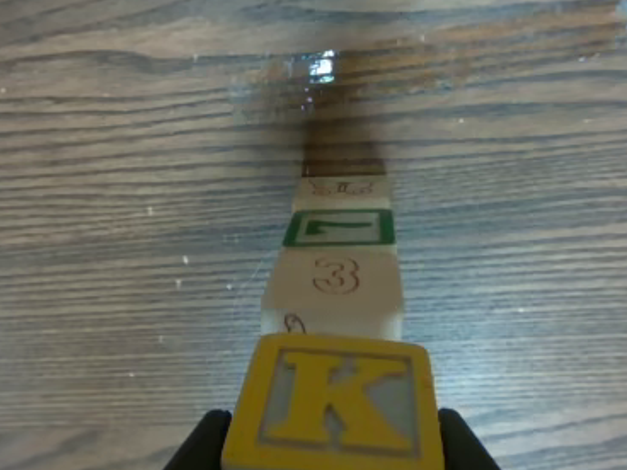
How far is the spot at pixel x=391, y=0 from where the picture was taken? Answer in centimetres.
17.5 cm.
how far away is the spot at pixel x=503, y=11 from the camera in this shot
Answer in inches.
6.8 in.
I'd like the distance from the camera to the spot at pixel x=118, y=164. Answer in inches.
7.9 in.
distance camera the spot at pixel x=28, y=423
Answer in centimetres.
25.1 cm.
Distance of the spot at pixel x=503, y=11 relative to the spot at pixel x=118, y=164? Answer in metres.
0.140 m.
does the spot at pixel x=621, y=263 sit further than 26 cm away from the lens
No.
